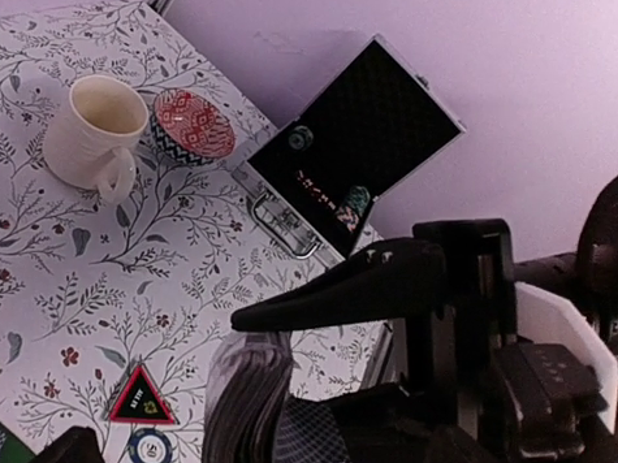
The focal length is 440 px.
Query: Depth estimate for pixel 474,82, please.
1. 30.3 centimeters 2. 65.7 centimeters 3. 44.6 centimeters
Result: 2
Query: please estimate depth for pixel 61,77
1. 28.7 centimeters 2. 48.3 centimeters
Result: 2
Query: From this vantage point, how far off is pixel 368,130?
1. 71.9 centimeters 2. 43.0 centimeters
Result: 1
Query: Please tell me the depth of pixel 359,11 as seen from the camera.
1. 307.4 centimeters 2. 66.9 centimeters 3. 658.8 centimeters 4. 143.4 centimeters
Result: 2
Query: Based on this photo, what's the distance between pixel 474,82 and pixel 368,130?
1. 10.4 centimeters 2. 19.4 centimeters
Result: 2
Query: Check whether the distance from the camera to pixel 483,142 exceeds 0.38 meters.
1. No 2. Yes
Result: 2
